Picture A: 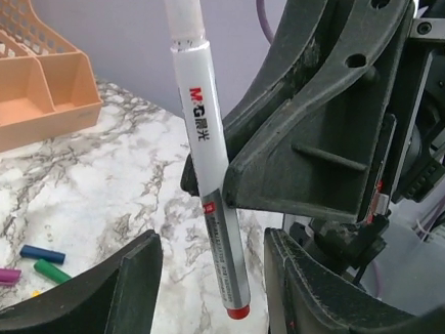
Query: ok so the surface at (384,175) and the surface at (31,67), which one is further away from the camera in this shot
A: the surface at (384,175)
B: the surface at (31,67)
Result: B
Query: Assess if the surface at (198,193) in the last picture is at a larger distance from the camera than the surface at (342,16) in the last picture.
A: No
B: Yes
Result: A
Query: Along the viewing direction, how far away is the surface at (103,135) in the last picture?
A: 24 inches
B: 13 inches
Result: A
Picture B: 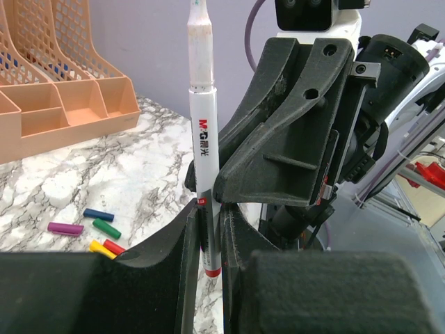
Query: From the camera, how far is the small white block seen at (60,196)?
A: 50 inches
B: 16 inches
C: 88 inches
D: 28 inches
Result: B
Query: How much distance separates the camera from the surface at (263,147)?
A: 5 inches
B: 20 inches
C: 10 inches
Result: A
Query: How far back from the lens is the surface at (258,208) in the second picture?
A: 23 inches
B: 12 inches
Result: A
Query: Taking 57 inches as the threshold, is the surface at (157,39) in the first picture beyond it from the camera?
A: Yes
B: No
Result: B
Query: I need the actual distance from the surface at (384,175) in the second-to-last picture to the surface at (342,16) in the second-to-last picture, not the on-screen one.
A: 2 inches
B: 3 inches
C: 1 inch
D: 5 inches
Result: B
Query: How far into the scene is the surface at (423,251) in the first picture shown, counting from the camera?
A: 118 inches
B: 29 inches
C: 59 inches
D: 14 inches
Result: B
